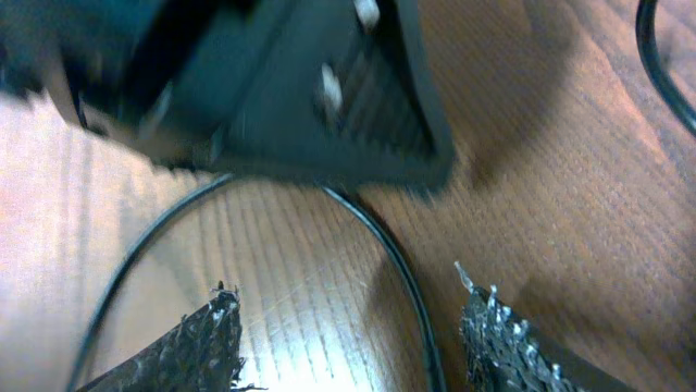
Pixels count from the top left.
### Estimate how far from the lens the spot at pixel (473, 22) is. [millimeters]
168

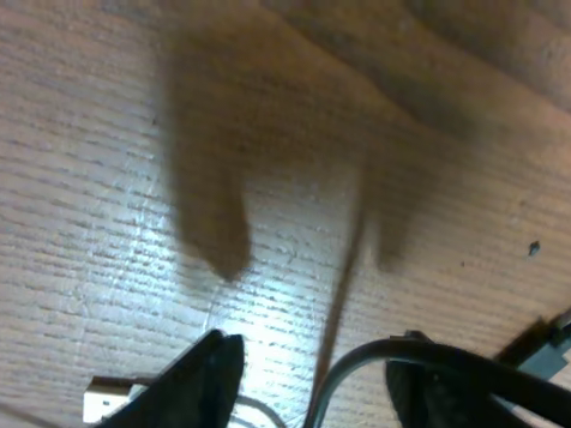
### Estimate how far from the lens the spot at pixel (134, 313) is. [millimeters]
114

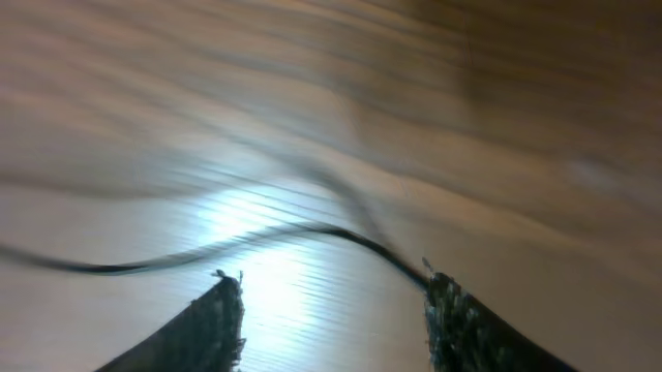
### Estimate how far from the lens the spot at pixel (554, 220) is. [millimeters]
163

